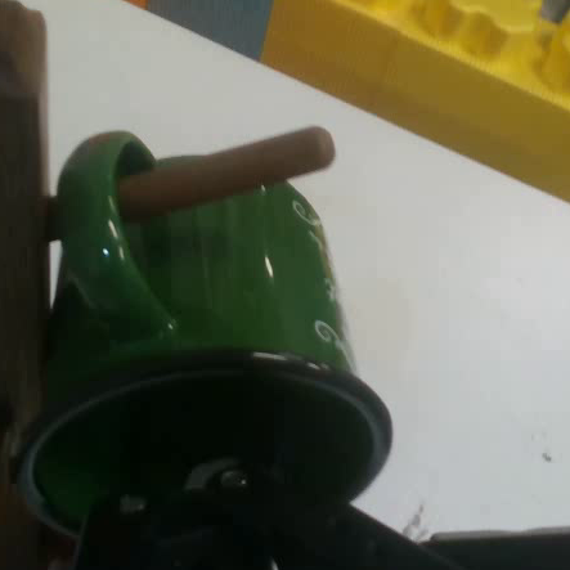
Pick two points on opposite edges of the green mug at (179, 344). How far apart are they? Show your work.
Physical size: about 7.0 cm
Endpoints: (49, 325), (351, 370)
Size in the image = sqrt((351 - 49)^2 + (370 - 325)^2) = 305 px
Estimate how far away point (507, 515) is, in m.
0.463
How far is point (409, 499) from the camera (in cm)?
45.3
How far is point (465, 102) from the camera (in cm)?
97.7
